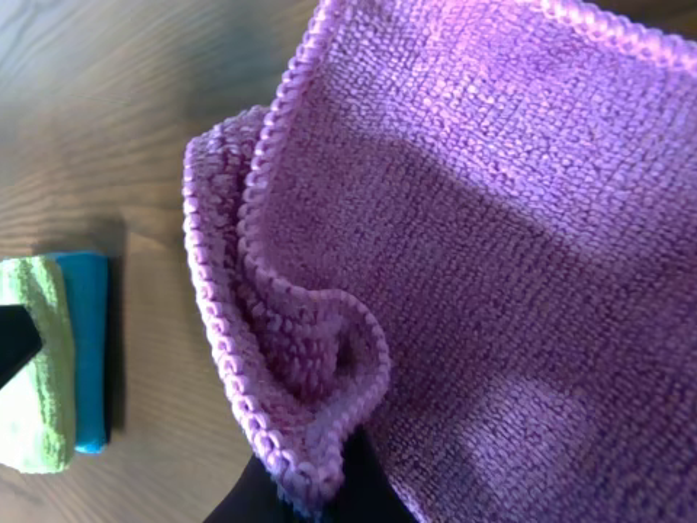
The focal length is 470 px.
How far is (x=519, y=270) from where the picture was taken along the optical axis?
0.114 m

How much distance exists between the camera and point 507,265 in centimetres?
11.5

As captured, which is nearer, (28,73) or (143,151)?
(143,151)

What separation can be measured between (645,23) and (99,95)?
0.325 m

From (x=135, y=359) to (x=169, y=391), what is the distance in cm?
3.9

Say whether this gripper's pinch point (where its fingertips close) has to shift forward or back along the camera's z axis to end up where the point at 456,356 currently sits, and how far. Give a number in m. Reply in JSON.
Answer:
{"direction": "forward", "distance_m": 0.024}

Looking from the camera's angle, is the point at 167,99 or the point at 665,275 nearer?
the point at 665,275

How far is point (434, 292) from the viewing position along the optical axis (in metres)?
0.122

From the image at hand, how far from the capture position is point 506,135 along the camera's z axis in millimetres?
115

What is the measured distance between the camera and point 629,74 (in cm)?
10.3

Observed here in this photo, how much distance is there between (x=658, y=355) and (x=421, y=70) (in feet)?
0.276

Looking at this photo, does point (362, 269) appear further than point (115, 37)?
No

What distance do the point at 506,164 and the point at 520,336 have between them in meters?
0.041

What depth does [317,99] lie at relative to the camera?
0.127 meters

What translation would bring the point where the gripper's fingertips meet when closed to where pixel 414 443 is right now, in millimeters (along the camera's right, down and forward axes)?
(24, 12, 26)

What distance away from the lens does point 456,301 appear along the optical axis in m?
0.120

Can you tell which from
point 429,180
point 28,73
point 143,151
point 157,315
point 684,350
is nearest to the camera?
point 684,350

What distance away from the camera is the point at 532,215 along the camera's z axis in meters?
0.113

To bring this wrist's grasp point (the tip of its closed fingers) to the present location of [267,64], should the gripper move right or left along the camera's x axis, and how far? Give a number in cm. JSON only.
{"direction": "left", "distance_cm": 2.8}

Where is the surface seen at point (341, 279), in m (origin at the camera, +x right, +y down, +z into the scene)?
(-0.002, 0.005, 0.126)

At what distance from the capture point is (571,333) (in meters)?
0.108

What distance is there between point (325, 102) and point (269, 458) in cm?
9.3

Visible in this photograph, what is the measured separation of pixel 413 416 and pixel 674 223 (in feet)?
0.236

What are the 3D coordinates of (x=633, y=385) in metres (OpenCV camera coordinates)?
(0.059, 0.026, 0.102)

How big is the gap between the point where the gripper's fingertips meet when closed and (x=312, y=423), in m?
0.014

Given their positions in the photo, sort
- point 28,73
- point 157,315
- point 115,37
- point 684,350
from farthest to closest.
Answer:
1. point 28,73
2. point 115,37
3. point 157,315
4. point 684,350

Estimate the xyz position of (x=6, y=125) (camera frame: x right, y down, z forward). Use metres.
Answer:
(-0.358, -0.142, 0.462)
